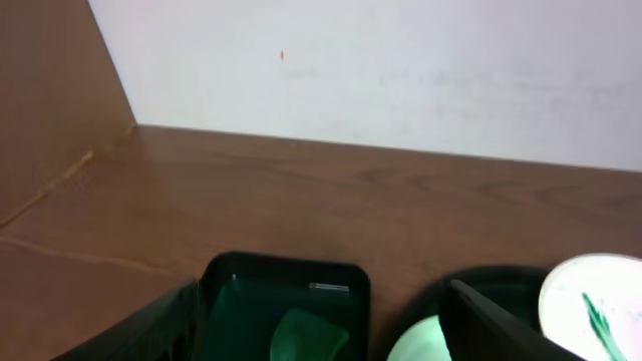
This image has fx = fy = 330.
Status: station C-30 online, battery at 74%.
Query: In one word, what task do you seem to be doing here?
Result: Sorting
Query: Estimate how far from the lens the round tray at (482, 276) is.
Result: About 393 millimeters
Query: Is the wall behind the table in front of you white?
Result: Yes, the wall behind the table is white.
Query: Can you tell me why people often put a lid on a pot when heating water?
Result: A lid keeps heat and steam in, so the water boils faster.
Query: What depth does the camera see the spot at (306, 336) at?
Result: About 314 millimeters
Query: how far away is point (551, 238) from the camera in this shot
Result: About 457 millimeters
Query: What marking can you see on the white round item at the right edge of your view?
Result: It has a green, leaf-like marking on it.
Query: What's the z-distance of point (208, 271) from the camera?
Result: About 366 millimeters
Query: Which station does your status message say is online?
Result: Station C-30
